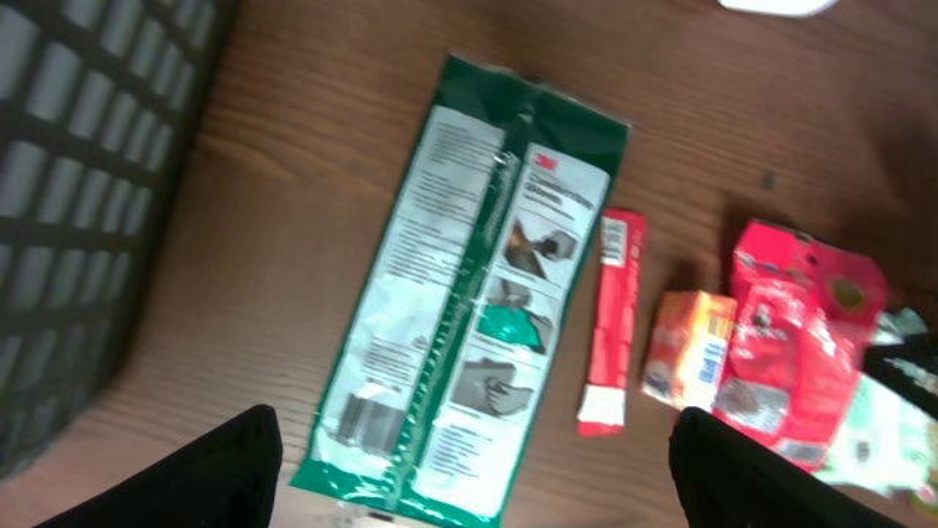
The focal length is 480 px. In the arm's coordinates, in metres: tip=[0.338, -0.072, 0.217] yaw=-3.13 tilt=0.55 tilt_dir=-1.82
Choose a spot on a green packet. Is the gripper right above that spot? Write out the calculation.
Green packet: pixel (437, 379)
Spot straight below the gripper: (420, 339)
Error right in the picture ≈ 0.012 m
Error up in the picture ≈ -0.024 m
Picture right, in the arm's axes = (cos(yaw), sin(yaw)) = (cos(-3.13), sin(-3.13)) = (-1.000, -0.012)
Picture up, in the arm's axes = (-sin(yaw), cos(yaw)) = (0.012, -1.000)
Move = error right × picture right + error up × picture up = 0.012 × (-1.000, -0.012) + (-0.024) × (0.012, -1.000) = (-0.012, 0.024) m
New position = tip + move = (0.338, -0.072) + (-0.012, 0.024) = (0.326, -0.048) m
Distance to move = √((-0.012)² + 0.024²) = 0.027 m
Lined up (within 0.02 m)? 0.027 ≥ 0.02, so no
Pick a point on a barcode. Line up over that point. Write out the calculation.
Barcode: pixel (370, 423)
Spot straight below the gripper: (420, 339)
Error right in the picture ≈ -0.031 m
Error up in the picture ≈ -0.052 m
Picture right, in the arm's axes = (cos(yaw), sin(yaw)) = (cos(-3.13), sin(-3.13)) = (-1.000, -0.012)
Picture up, in the arm's axes = (-sin(yaw), cos(yaw)) = (0.012, -1.000)
Move = error right × picture right + error up × picture up = -0.031 × (-1.000, -0.012) + (-0.052) × (0.012, -1.000) = (0.030, 0.052) m
New position = tip + move = (0.338, -0.072) + (0.030, 0.052) = (0.368, -0.020) m
Distance to move = √(0.030² + 0.052²) = 0.060 m
Lined up before moving (within 0.02 m)? 0.060 ≥ 0.02, so no
